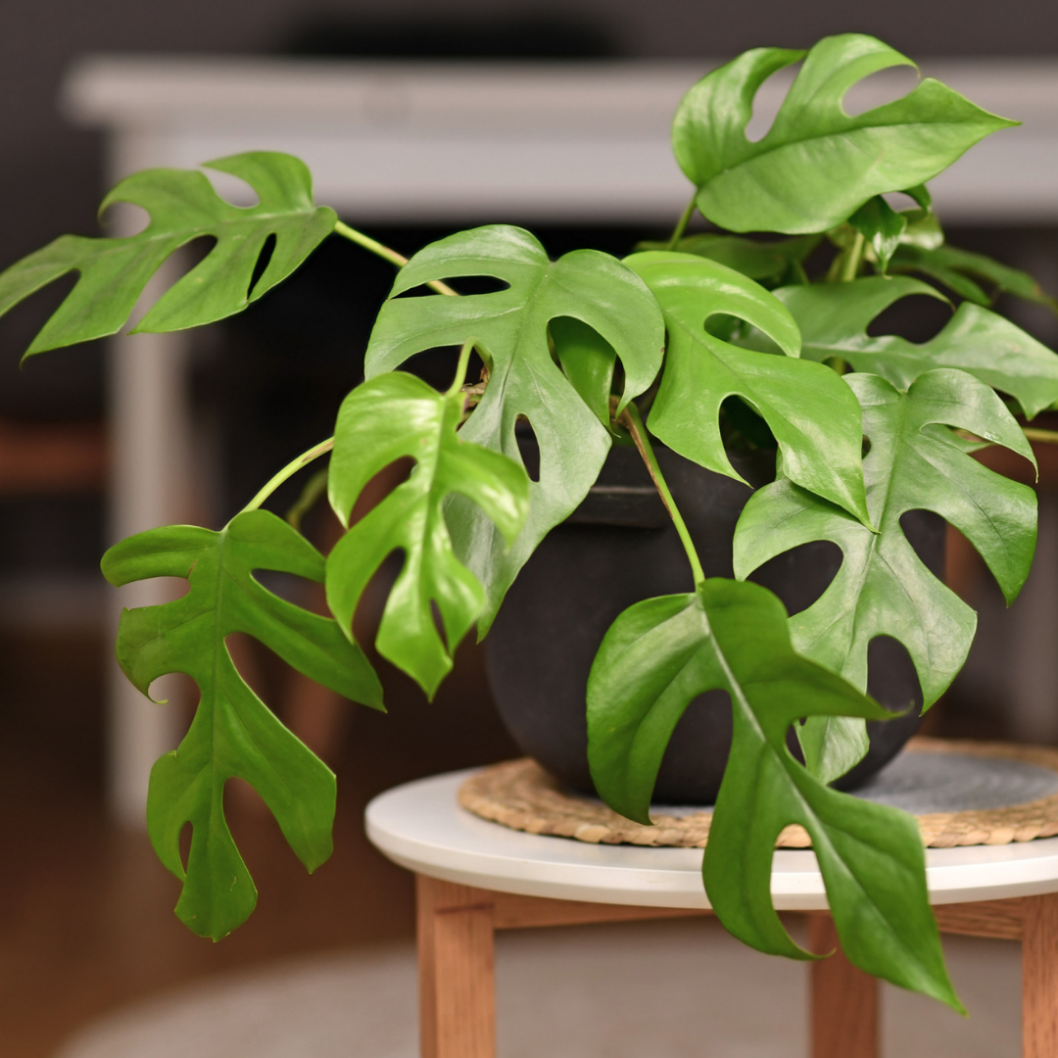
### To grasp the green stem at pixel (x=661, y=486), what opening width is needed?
4 mm

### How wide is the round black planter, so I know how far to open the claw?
186 mm

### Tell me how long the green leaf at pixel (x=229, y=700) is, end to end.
145 mm

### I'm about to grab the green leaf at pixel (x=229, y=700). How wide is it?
86 mm

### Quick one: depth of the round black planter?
756 mm

